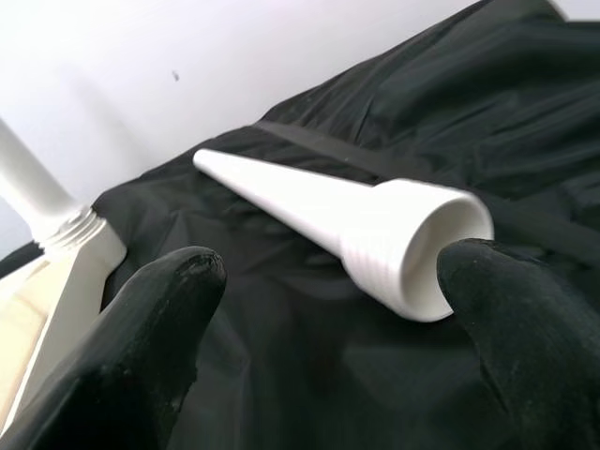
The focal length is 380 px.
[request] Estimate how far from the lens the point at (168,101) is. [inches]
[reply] The point at (168,101) sits about 19.7 inches away.
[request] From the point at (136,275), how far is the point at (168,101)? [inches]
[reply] approx 18.8 inches
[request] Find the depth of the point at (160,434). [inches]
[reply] 2.6 inches, roughly.
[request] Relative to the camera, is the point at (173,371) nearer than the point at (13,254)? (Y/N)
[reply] Y
